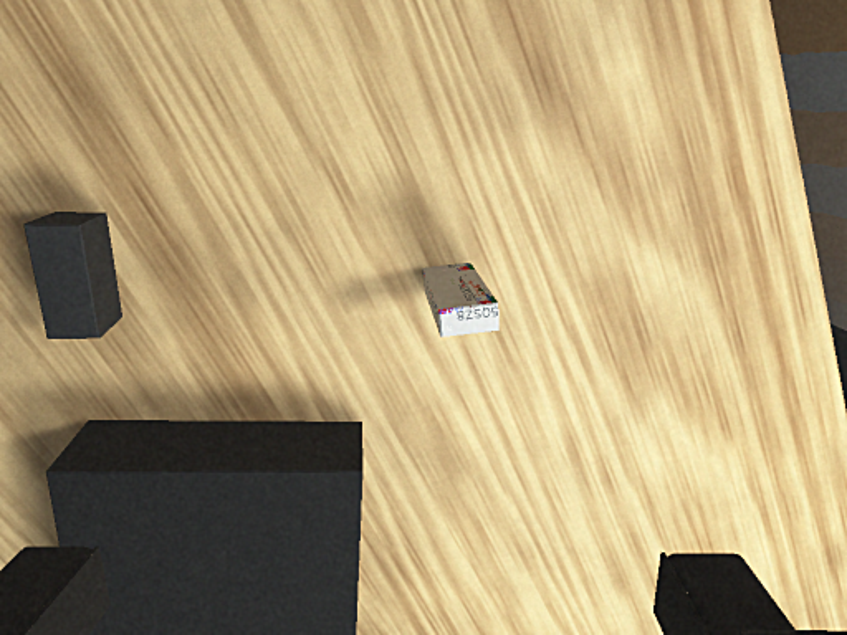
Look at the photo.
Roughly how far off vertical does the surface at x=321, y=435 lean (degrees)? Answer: 0
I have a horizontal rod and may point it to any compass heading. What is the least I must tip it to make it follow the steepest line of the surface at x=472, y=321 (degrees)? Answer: 0
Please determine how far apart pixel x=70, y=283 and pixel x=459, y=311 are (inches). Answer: 7.1
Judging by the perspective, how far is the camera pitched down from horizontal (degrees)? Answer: 68
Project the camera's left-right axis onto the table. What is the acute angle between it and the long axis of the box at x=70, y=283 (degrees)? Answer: 88
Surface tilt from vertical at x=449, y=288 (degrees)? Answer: 0
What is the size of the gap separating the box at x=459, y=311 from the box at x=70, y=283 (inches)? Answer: 6.3
